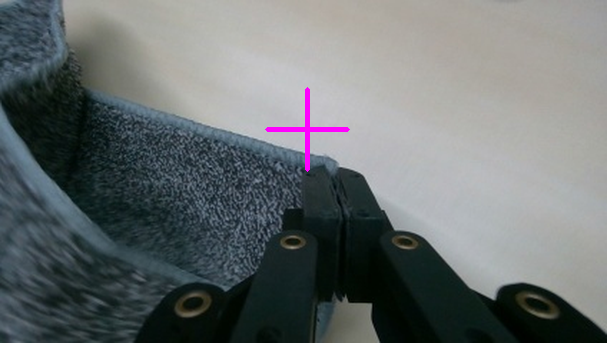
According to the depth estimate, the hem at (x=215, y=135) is 17.2 cm from the camera.
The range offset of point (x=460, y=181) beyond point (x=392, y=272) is 9.2 cm.
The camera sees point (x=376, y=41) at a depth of 20.0 cm.
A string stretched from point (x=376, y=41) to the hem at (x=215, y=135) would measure 11.8 cm.
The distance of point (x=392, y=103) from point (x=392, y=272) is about 13.3 cm.
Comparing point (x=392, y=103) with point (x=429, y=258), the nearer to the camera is point (x=429, y=258).
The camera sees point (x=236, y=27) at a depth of 21.1 cm.
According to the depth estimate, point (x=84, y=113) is 18.8 cm from the camera.
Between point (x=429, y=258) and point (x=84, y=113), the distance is 20.7 cm.
